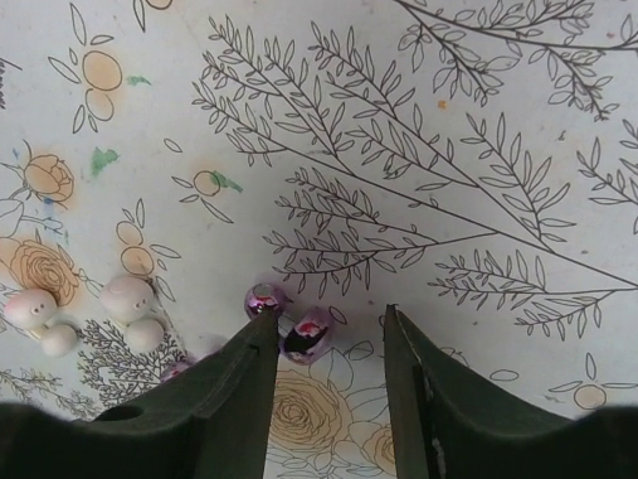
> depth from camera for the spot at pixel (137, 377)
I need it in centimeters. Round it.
19 centimeters
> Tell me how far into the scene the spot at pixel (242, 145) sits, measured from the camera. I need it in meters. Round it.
0.14 meters
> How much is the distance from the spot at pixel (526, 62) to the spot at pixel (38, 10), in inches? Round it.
5 inches
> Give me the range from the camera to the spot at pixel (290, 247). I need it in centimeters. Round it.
15 centimeters
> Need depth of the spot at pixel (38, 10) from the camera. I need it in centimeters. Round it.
14 centimeters
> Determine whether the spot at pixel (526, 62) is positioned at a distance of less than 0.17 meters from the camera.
yes
